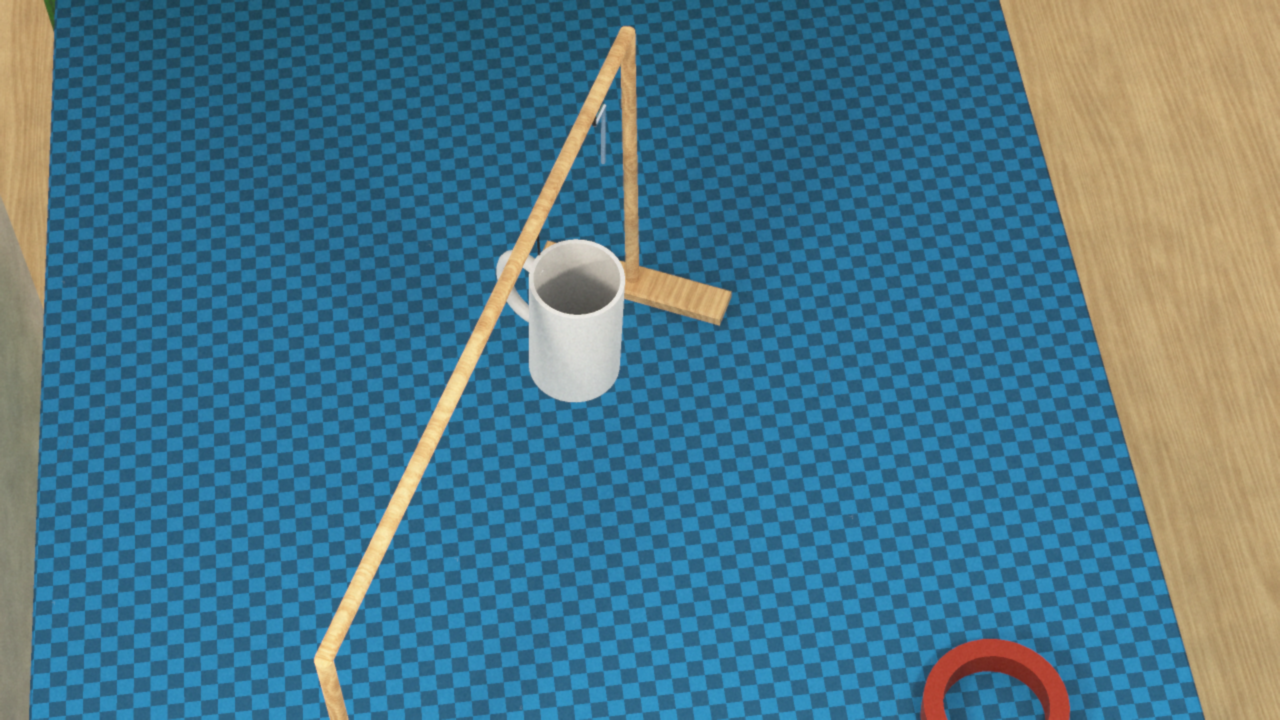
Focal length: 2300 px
Q: Along the optical axis, what's the offset from the mug located at (567, 340) to the surface at (1140, 285)?
A) 1.19 metres
B) 3.32 metres
C) 1.99 metres
A: A) 1.19 metres
Q: Along the optical axis, what's the offset from the surface at (592, 56) to the surface at (1133, 96)?
A) 1.66 metres
B) 3.08 metres
C) 0.89 metres
A: C) 0.89 metres
Q: Along the optical axis, what's the offset from the surface at (778, 570) to the surface at (616, 91)?
A) 0.19 metres
B) 0.39 metres
C) 0.28 metres
A: C) 0.28 metres
